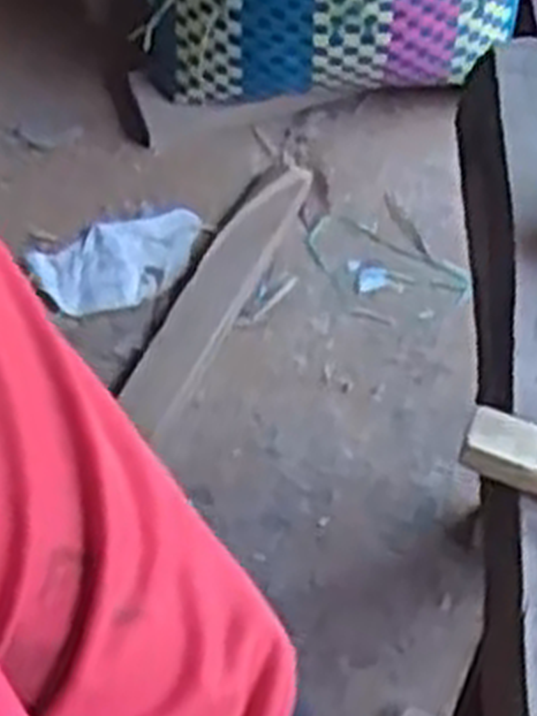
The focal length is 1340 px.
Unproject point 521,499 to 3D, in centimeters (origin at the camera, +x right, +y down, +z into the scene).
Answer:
(12.3, 6.9, 65.0)

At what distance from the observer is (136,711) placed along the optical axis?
30.5 centimetres

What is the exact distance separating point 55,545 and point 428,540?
122.9 cm

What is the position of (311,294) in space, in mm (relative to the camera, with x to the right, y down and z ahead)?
(53, -78, 1635)

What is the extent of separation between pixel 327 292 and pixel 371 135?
27.3 centimetres

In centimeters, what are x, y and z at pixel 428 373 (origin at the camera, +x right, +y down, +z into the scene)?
(18.7, 1.8, 155.8)

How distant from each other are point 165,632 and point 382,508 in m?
1.214

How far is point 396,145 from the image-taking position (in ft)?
5.781

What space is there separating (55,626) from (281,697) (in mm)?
81

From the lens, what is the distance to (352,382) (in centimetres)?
157.3

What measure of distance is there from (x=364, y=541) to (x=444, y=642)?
146mm

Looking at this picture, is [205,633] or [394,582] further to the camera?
[394,582]

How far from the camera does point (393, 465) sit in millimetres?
1524

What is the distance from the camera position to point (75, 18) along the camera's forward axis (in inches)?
69.22

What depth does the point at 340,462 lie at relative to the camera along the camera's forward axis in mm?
1542

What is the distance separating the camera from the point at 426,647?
1428 mm

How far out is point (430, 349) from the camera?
1.569 meters

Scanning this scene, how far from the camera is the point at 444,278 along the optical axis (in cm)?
163.0

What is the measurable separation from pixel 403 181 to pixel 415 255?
162 millimetres
